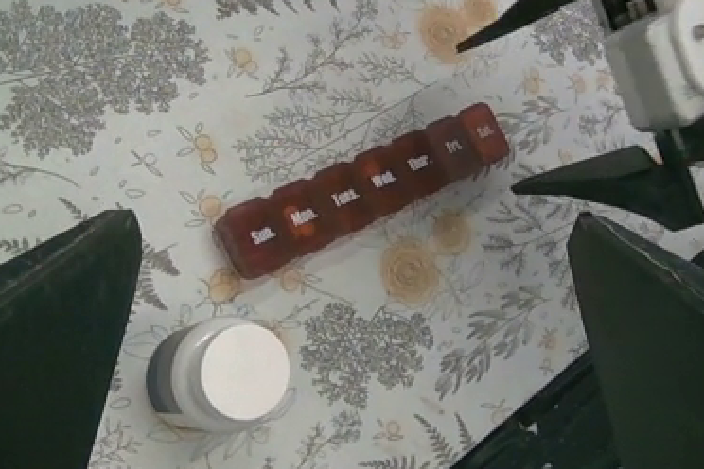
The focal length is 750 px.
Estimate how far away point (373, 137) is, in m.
0.471
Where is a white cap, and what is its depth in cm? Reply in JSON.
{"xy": [245, 362], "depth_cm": 30.5}
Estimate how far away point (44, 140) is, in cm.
38.0
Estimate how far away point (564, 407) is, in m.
0.477
